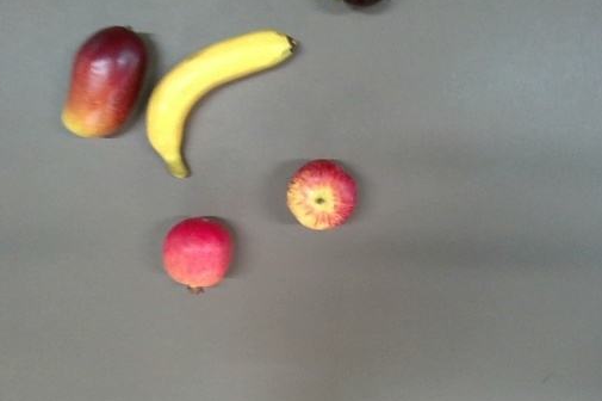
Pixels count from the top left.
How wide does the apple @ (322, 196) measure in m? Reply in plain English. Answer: 0.072 m, roughly.
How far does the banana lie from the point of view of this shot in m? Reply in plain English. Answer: Around 0.461 m.
